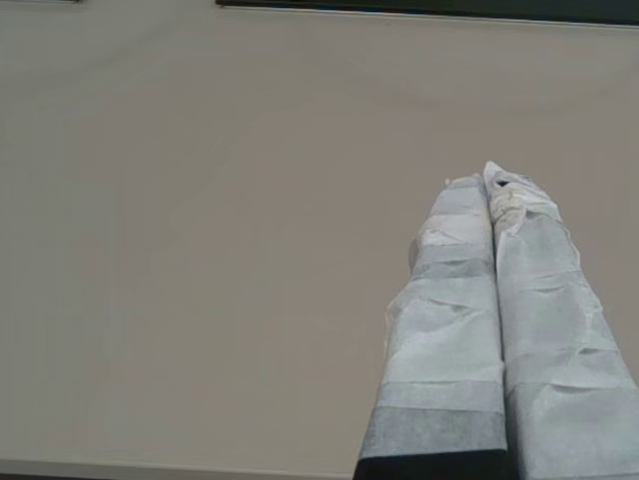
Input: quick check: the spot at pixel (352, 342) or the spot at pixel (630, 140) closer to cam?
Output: the spot at pixel (352, 342)
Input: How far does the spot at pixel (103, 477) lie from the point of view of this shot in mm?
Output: 236 mm
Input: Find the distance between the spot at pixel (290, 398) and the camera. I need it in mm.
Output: 241 mm
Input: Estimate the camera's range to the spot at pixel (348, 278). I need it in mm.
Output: 267 mm
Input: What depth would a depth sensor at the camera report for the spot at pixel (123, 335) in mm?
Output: 266 mm
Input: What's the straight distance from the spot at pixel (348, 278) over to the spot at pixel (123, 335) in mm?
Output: 87 mm
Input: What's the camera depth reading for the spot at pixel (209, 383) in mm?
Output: 249 mm
